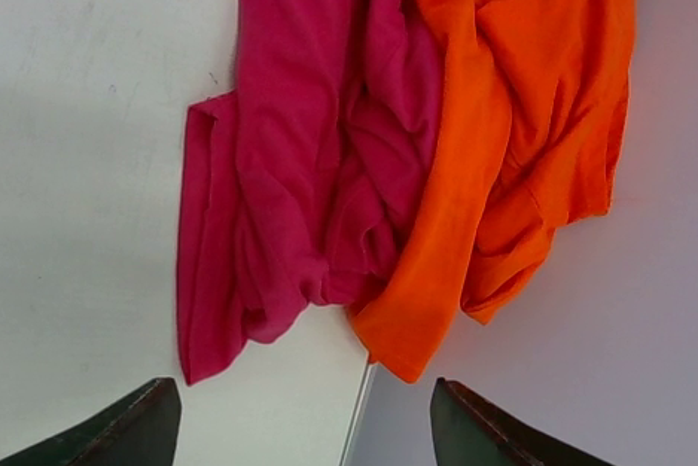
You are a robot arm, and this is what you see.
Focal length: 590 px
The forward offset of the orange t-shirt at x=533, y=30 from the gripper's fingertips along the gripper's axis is 246 mm.
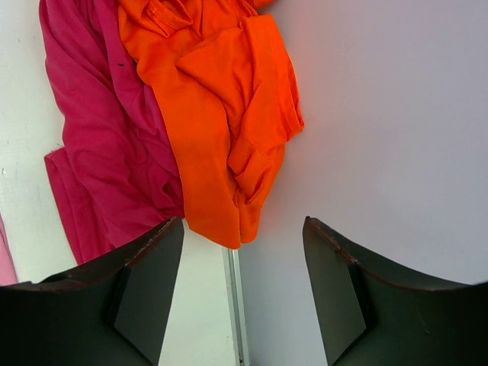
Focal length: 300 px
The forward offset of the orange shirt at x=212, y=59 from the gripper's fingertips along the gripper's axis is 228 mm.
